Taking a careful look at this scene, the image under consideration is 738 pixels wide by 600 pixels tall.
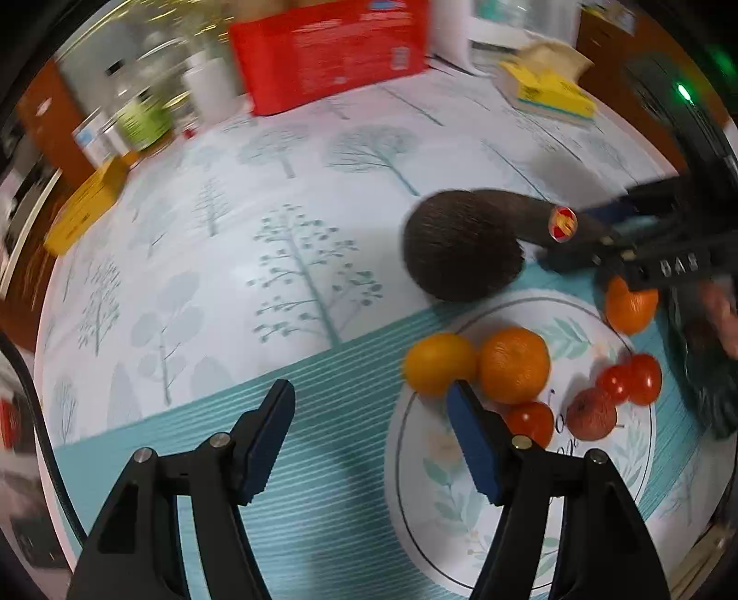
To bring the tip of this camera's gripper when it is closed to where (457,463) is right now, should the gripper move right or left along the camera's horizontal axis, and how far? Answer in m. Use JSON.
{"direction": "right", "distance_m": 0.048}

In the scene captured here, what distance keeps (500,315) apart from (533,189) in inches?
5.34

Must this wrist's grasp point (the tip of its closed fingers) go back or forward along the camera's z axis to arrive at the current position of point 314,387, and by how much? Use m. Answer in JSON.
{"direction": "forward", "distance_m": 0.022}

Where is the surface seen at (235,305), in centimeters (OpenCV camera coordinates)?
(-9.0, -0.5, 17.9)

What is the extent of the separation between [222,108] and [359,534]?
50.6cm

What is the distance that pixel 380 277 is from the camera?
178mm

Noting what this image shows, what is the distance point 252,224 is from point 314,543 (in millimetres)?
227

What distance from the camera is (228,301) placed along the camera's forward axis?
0.593 feet

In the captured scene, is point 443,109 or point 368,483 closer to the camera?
point 368,483

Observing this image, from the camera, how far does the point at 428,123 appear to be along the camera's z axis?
0.825ft

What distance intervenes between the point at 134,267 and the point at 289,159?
190mm

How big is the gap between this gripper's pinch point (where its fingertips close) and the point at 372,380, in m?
0.022

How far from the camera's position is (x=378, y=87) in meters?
0.304

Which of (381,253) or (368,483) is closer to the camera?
(368,483)

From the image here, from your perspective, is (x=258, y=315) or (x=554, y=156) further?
(x=554, y=156)

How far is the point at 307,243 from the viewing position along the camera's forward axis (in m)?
0.193

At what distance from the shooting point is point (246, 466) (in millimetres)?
61

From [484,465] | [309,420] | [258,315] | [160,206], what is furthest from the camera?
[160,206]

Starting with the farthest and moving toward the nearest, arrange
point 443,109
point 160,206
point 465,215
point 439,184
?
point 443,109 → point 160,206 → point 439,184 → point 465,215

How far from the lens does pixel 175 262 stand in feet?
0.664

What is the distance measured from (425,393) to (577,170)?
0.289m

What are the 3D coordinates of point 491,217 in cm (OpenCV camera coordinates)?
(6.1, -4.7, 12.5)

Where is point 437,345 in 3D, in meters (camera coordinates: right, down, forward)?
(0.033, 0.015, 0.130)

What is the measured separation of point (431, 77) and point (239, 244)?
381 mm

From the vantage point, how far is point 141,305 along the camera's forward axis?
0.619 ft

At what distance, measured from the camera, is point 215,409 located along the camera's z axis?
0.494 ft

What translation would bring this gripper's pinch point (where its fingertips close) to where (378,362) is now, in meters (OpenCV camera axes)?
(0.006, -0.007, 0.025)
